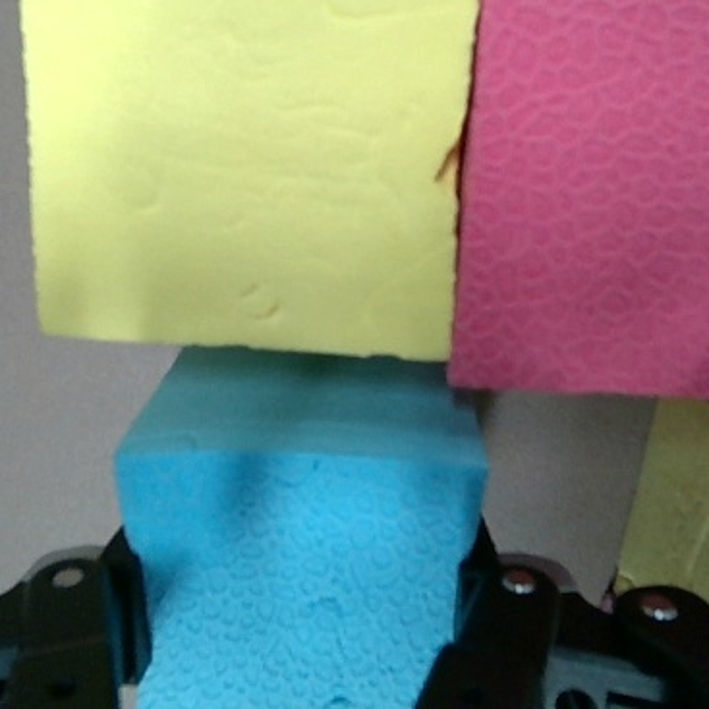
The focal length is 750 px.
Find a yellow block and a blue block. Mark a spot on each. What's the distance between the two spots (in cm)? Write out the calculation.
Yellow block: at (248, 101), depth ≈ 10.3 cm
Blue block: at (300, 491), depth ≈ 11.3 cm
Difference across the image ≈ 5.7 cm
Depth difference = 11.3 - 10.3 = 1.0 cm
Straight-line distance = √(difference across the image² + depth difference²) = √(5.7² + 1.0²) = 5.8 cm
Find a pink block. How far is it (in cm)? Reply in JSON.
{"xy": [686, 149], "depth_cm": 10.2}
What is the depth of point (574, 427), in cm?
17.8
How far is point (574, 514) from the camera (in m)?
0.184
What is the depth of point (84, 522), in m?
0.190
